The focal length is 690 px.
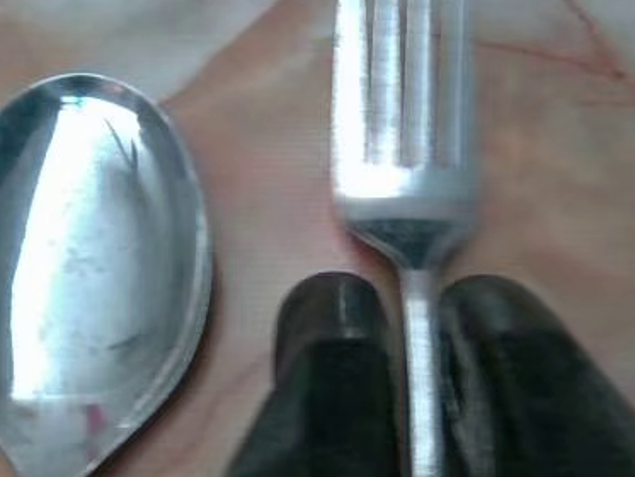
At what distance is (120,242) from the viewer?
0.315 feet

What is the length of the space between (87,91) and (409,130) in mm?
58

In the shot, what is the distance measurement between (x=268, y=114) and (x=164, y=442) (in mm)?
63

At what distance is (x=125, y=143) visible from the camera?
0.335 feet

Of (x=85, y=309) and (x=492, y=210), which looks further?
(x=492, y=210)

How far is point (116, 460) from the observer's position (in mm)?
92

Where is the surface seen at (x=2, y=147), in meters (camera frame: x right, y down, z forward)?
(-0.047, -0.014, 0.101)

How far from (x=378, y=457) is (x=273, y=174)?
6.4cm

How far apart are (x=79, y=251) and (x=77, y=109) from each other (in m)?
0.023

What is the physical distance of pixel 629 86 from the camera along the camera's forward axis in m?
0.134

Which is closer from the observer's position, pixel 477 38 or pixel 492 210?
pixel 492 210

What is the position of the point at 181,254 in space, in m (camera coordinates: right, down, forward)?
(-0.020, 0.002, 0.098)

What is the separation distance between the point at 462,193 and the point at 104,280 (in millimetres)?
64

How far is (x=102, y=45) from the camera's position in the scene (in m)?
0.137

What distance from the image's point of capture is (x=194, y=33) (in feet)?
0.456

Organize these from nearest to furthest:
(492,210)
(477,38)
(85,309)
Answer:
(85,309) < (492,210) < (477,38)

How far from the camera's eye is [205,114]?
0.420 ft

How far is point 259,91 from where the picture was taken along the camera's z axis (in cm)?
13.0

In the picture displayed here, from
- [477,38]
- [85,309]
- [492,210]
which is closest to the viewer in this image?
[85,309]

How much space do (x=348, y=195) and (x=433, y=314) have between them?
26 millimetres

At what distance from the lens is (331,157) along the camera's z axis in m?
0.126

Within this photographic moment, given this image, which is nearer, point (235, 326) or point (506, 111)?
point (235, 326)

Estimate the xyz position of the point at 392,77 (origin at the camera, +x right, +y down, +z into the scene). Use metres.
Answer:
(0.014, -0.031, 0.134)
